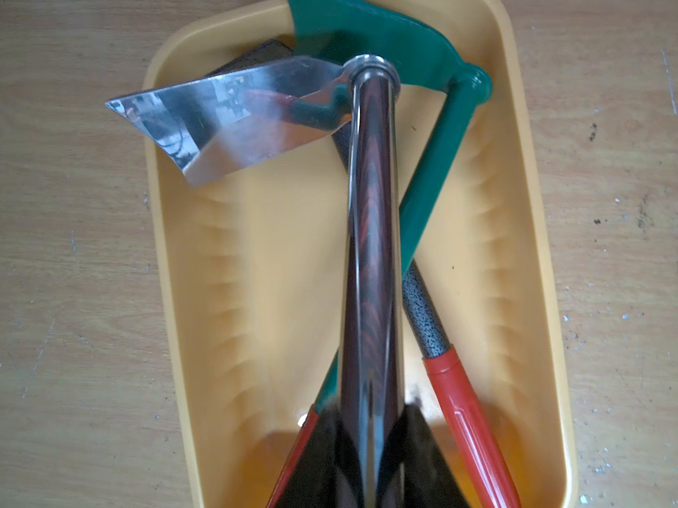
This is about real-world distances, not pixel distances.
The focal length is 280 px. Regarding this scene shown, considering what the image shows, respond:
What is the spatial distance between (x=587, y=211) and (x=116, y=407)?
1.502 feet

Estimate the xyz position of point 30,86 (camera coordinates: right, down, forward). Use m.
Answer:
(-0.296, -0.152, 0.305)

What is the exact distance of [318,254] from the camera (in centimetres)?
25.2

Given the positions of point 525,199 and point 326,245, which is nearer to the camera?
point 525,199

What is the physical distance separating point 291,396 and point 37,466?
0.889 ft

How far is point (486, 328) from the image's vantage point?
231 millimetres

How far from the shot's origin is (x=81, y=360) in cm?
29.8

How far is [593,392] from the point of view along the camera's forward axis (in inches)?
8.63

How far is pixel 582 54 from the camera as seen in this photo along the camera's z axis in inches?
8.64

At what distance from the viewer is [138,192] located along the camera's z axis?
0.940 feet

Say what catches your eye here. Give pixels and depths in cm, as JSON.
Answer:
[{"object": "green hoe", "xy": [432, 176], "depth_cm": 17.8}]

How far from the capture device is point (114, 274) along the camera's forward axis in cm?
29.1

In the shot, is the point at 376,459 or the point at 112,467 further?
the point at 112,467

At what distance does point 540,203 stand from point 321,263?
0.548ft

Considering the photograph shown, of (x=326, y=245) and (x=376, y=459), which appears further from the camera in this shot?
(x=326, y=245)

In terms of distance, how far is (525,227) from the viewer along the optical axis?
17.5 cm

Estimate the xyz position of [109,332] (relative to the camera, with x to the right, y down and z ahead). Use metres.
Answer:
(-0.217, 0.071, 0.293)

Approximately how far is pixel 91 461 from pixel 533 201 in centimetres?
44.0
